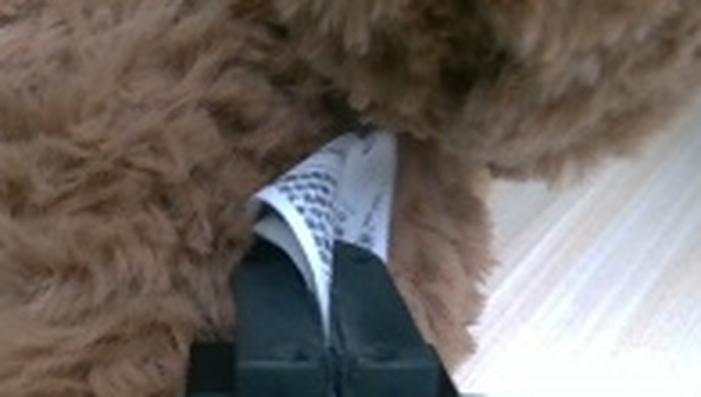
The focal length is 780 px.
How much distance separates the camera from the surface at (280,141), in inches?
Approximately 4.6 inches.
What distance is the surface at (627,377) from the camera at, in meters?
0.228 meters, roughly.
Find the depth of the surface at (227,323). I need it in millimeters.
Estimated at 105 millimeters.
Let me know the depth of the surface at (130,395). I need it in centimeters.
That's 9.5 centimeters.
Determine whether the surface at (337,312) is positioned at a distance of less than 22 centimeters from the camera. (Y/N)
Y
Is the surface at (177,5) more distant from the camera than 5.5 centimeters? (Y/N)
Y
